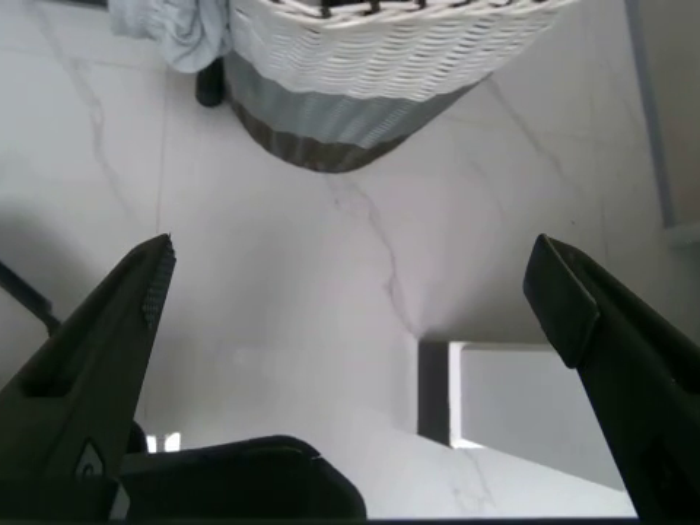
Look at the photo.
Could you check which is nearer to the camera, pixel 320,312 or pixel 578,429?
pixel 578,429
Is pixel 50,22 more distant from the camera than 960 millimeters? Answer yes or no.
no
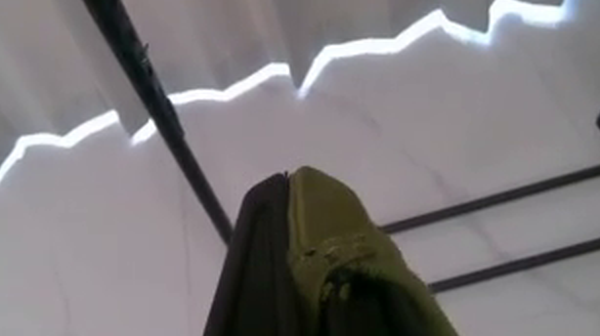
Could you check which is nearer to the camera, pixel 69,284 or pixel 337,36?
pixel 69,284
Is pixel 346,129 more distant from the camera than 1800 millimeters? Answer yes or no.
no
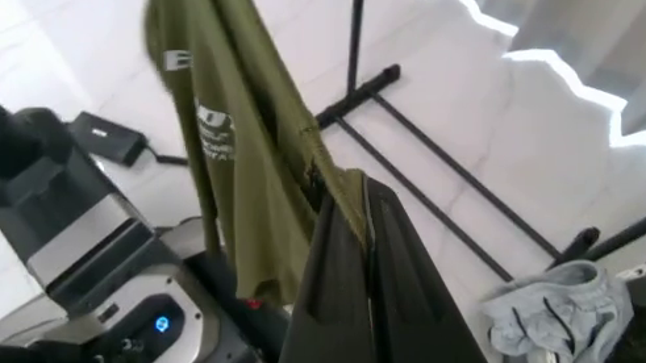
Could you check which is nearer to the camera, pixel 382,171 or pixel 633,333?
pixel 633,333
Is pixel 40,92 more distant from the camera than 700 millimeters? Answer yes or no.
yes
